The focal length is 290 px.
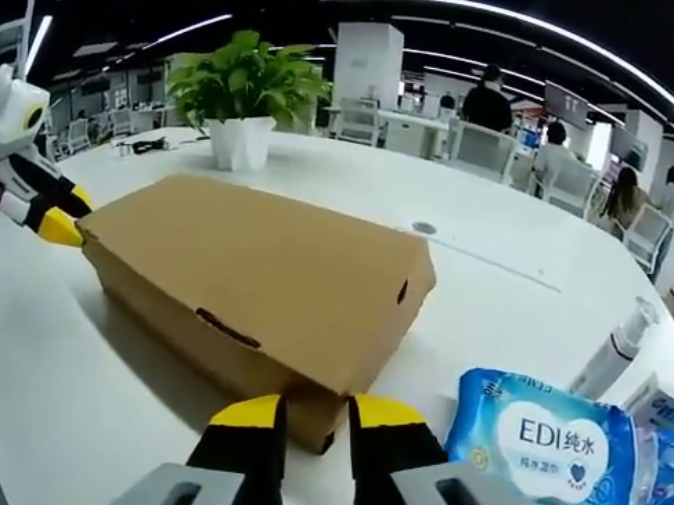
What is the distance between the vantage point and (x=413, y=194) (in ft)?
1.969

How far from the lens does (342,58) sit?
467.8 cm

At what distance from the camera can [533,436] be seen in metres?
0.129

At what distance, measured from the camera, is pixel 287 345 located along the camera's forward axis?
117 mm

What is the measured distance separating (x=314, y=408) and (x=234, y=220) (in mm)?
142

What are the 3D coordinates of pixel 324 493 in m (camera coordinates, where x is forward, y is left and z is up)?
(0.131, 0.005, -0.144)

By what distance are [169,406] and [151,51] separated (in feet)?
24.580

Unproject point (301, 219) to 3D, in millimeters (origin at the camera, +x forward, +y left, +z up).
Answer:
(210, 26, 24)

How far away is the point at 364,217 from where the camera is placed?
1.529 feet

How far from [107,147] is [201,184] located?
1.330 m

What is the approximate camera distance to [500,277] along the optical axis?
35.9 cm

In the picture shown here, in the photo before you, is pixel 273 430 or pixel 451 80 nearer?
pixel 273 430

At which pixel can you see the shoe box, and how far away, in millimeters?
(262, 267), 159 millimeters

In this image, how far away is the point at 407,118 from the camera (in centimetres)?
285.4

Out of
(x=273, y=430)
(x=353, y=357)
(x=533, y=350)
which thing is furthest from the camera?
(x=533, y=350)

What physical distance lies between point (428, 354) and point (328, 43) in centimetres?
621.2

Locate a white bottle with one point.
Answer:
(615,345)

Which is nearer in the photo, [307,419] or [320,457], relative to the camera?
[307,419]

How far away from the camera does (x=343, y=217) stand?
0.219m
